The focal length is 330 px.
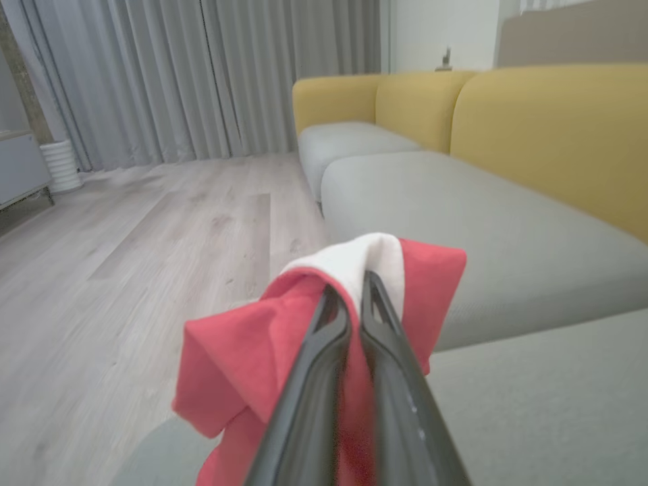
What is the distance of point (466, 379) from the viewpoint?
13.48 inches

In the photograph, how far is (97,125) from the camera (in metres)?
3.22

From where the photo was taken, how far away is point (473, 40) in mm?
1707

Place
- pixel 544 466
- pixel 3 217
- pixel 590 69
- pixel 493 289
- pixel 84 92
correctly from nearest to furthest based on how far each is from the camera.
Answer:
1. pixel 544 466
2. pixel 493 289
3. pixel 590 69
4. pixel 3 217
5. pixel 84 92

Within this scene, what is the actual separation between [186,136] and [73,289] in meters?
2.39

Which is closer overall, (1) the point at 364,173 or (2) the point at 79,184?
(1) the point at 364,173

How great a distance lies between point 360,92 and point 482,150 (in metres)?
1.54

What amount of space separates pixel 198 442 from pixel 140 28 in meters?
3.64

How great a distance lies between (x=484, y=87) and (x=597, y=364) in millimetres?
1198

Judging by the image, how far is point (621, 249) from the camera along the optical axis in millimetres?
602

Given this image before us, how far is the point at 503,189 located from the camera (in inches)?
37.07

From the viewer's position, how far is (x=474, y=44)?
169.7 centimetres

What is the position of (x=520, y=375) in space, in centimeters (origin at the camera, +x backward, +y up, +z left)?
(-33.4, -14.6, -21.6)

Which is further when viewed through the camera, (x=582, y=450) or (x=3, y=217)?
(x=3, y=217)

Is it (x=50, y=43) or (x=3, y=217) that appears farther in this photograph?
(x=50, y=43)

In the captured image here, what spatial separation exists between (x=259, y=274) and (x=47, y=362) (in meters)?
0.69

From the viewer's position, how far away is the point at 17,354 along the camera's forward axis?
1043 millimetres

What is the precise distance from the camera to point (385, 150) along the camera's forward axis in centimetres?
153.4

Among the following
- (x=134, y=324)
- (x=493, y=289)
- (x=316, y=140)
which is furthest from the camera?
(x=316, y=140)

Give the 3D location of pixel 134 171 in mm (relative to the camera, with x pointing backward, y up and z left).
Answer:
(-3175, 648, 1717)

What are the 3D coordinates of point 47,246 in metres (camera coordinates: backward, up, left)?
(-1.774, -0.017, 1.410)

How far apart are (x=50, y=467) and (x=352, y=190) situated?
101.6 cm

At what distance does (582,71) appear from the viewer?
2.823ft
